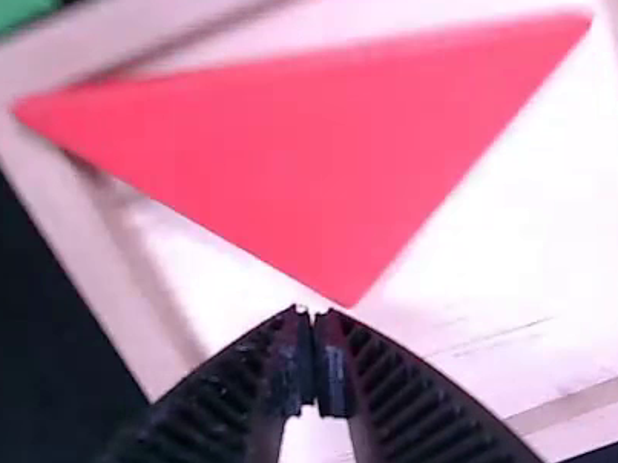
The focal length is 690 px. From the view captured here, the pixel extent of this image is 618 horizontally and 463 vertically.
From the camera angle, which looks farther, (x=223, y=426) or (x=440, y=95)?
(x=440, y=95)

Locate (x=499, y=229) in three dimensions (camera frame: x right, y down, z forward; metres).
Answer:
(0.039, 0.000, 0.141)

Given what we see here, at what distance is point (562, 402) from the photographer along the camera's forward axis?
0.155 m

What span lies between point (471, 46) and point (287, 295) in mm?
62

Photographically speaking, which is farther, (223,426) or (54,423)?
(54,423)

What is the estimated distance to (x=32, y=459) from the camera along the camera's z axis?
0.520 ft

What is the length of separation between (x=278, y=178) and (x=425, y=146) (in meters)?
0.029

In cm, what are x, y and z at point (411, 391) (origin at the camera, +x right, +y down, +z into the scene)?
(1.6, 2.5, 10.6)

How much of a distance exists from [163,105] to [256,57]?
19mm

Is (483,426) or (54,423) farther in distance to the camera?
(54,423)

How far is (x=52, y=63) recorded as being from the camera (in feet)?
0.417

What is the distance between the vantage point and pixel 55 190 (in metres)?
0.133

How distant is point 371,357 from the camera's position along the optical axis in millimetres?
119

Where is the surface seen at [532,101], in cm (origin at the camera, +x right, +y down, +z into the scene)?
(4.3, -2.5, 13.2)

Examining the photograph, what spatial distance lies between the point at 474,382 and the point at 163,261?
73mm

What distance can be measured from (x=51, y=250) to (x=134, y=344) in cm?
2.5

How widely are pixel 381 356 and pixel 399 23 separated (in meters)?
0.061

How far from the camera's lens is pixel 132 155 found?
0.130 m

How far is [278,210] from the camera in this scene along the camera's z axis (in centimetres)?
13.6

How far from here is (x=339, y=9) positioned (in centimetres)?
12.7

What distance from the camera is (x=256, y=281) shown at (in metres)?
0.145
